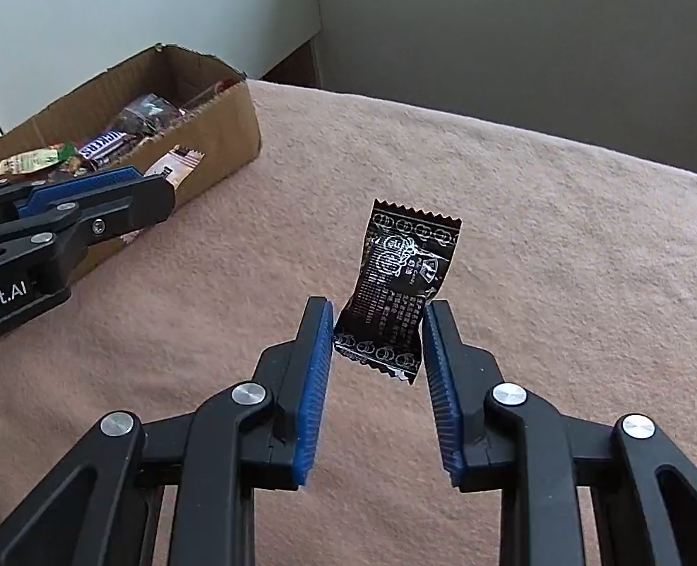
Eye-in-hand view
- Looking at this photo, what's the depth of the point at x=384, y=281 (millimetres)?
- Roughly 121 millimetres.
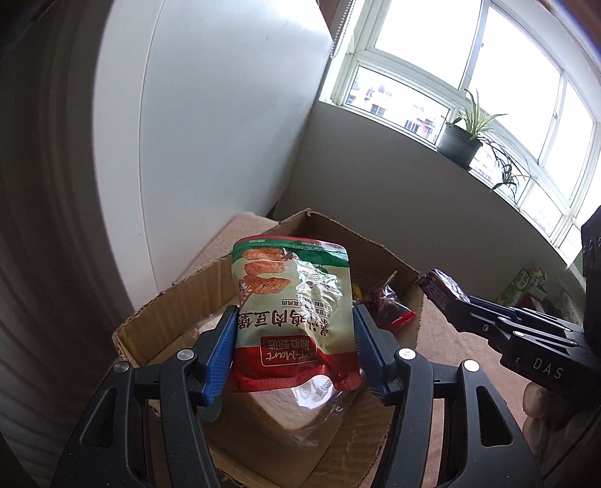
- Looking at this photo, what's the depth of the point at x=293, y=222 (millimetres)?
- Roughly 262 millimetres.
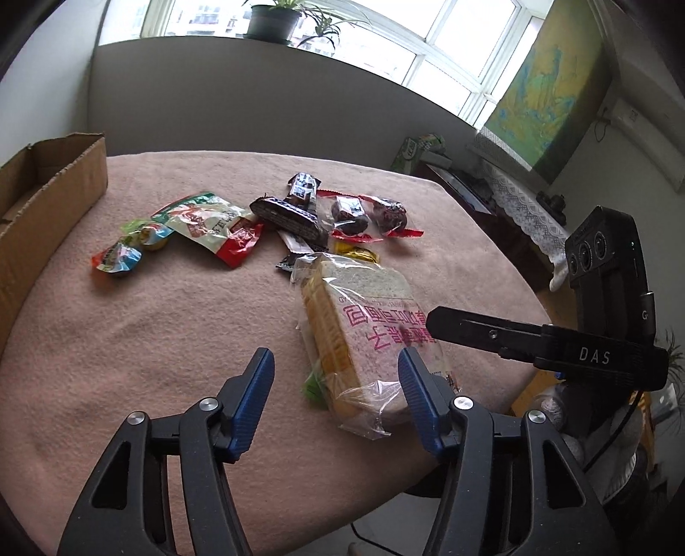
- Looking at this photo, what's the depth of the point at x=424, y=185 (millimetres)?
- Roughly 492 millimetres.
